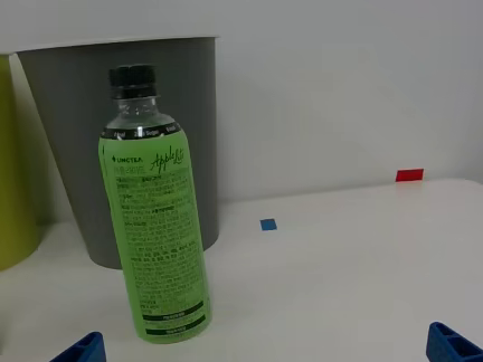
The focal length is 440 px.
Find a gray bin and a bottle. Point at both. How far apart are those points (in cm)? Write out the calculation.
Gray bin: pixel (72, 96), depth ~ 39.0 cm
Bottle: pixel (145, 165), depth ~ 29.2 cm
Gap in the image plane ~ 11.9 cm
Depth gap = 39.0 - 29.2 = 9.8 cm
Total distance = sqrt(gap in the image plane**2 + depth gap**2) = sqrt(11.9**2 + 9.8**2) = 15.4 cm
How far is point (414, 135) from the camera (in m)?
0.66
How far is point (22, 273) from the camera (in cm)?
47.8
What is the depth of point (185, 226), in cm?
31.8
